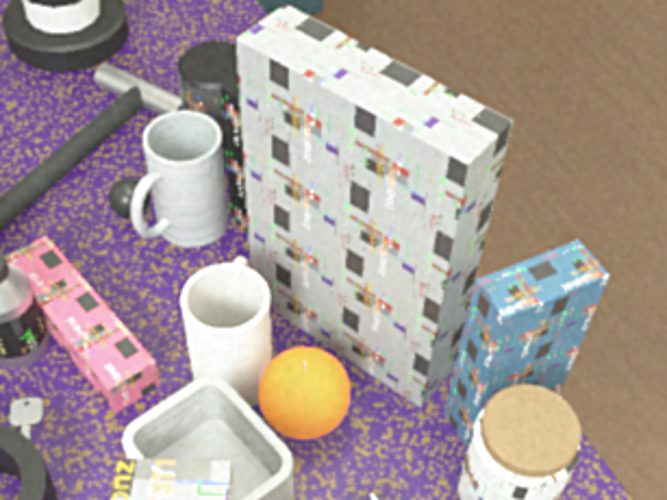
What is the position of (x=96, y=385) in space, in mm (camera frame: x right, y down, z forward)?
(-199, 115, 789)

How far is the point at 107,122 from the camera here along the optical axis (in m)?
0.982

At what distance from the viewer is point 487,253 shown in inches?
76.36

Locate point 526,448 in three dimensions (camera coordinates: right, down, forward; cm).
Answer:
(13.5, 13.9, 64.8)

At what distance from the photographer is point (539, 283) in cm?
65.2

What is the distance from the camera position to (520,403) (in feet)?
2.205

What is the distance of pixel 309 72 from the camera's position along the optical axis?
2.058 ft

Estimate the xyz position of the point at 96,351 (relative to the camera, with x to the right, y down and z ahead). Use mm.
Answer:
(-196, 84, 778)

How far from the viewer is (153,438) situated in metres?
0.736

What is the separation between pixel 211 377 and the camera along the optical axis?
743 mm

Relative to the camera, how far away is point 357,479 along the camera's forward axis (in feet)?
2.462

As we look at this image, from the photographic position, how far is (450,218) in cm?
61.8
